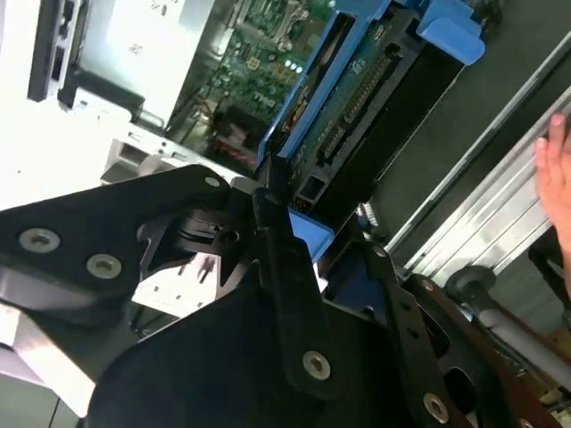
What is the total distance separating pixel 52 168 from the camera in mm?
495

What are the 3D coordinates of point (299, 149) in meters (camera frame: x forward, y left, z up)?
(0.146, -0.006, 0.026)

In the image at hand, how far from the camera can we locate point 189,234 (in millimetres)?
104

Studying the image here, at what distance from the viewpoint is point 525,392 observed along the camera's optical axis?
86 millimetres

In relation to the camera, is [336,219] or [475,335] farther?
[336,219]

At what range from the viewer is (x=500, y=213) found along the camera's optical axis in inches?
20.77

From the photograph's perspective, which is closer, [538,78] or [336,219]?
[336,219]

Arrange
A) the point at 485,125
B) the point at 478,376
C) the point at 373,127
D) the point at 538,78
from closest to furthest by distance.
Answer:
1. the point at 478,376
2. the point at 373,127
3. the point at 538,78
4. the point at 485,125

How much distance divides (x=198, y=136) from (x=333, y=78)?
242 millimetres

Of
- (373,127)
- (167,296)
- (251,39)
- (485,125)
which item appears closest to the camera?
(373,127)

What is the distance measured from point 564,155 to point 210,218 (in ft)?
1.676

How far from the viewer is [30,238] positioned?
64mm

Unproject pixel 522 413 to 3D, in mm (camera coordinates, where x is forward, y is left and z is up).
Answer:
(79, -54, -45)

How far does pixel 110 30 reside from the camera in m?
0.258

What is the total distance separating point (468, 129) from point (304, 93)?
21.6cm

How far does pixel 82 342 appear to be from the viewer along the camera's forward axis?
62mm

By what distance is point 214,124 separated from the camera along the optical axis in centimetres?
35.2

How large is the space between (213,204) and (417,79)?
0.070 metres

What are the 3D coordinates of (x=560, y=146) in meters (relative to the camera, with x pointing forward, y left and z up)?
(0.446, -0.353, 0.084)

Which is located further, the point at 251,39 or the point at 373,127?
the point at 251,39

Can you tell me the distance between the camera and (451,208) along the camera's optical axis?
317mm

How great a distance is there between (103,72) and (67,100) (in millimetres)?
36

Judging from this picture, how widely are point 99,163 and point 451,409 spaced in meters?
0.520
